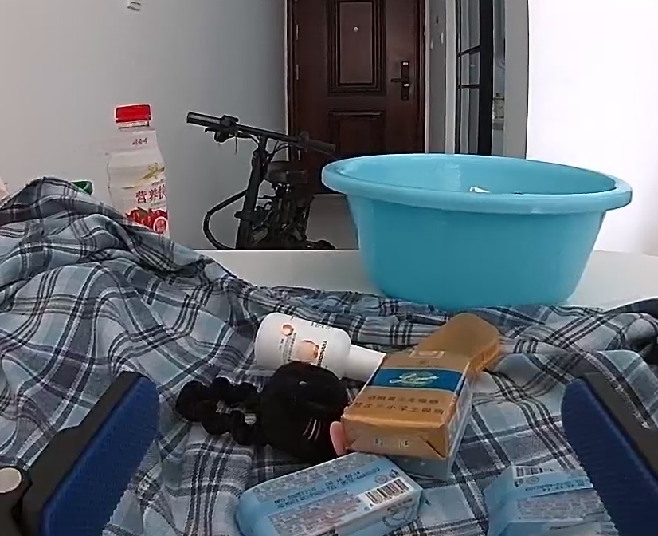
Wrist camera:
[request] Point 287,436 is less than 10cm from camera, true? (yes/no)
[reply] no
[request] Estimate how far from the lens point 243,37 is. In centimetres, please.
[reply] 254.1cm, roughly.
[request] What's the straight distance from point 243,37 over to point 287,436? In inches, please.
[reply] My estimate is 107.3in.
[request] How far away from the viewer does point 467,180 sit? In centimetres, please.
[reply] Estimated at 58.3cm.
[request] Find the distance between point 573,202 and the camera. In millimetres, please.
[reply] Around 319mm.
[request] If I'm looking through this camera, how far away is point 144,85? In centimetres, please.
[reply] Close to 140.7cm.
